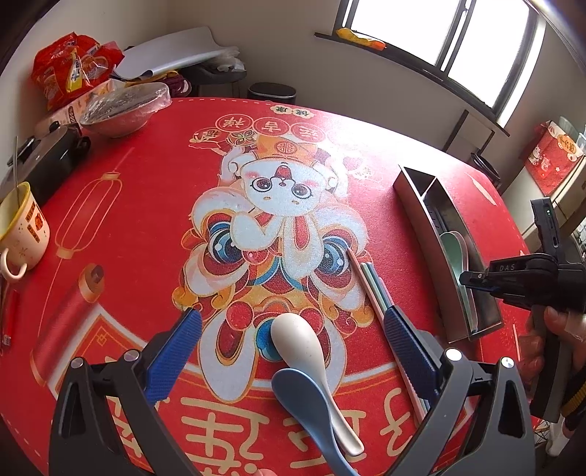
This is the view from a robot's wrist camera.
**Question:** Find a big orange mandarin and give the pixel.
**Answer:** no big orange mandarin visible

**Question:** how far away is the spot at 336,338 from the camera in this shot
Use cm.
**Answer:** around 19.3 centimeters

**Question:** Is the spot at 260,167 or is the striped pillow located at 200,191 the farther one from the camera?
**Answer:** not found

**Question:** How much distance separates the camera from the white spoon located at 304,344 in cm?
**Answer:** around 16.9 centimeters

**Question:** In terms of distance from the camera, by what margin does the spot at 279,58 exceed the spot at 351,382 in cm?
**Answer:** around 68.4 centimeters

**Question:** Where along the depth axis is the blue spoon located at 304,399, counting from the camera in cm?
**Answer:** around 14.1 centimeters

